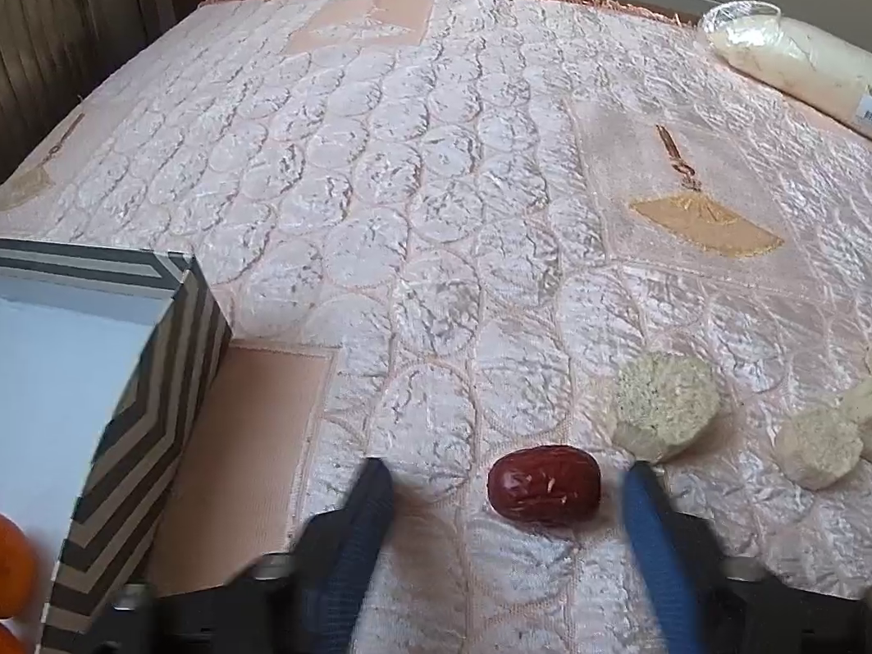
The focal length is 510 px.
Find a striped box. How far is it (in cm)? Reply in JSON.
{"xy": [134, 407], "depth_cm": 9.6}
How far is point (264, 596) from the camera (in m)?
0.068
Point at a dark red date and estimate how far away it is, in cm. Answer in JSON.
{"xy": [542, 495], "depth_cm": 11.5}
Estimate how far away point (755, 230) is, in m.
0.211
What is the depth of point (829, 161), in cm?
27.1
